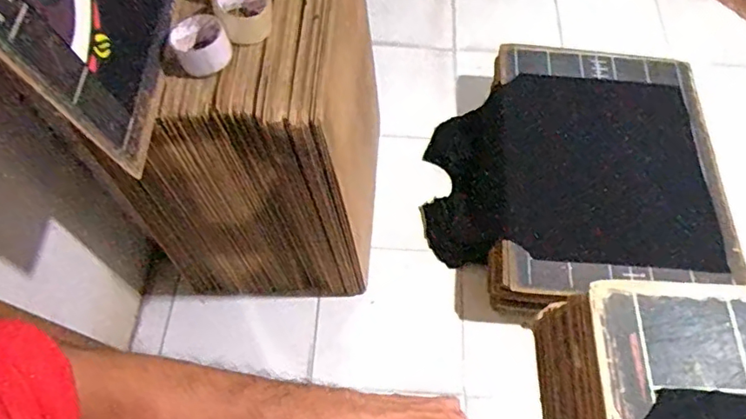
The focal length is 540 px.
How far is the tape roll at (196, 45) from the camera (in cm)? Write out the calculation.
Opposite edges: (185, 18), (215, 74)
Actual size ≈ 10.1 cm
Size in pixels = √((215 − 185)² + (74 − 18)²) = 64 px
Depth = focal length × actual size ÷ size in pixels = 540 × 10.1 ÷ 64 = 85.2 cm
